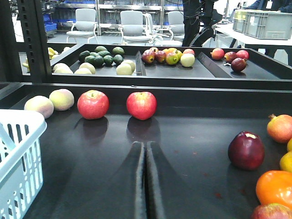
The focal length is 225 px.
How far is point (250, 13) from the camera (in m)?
2.221
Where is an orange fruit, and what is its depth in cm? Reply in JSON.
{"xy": [275, 188], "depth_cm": 39.5}
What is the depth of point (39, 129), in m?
0.386
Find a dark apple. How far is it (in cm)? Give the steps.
Position in the image: (246, 150)
Edges: (246, 131), (246, 170)
Size in pixels = 170 − 131 = 39 px
Actual size ≈ 8.6 cm
Depth = focal length × actual size ÷ size in pixels = 225 × 8.6 ÷ 39 = 49.6 cm
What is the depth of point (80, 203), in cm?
42.9
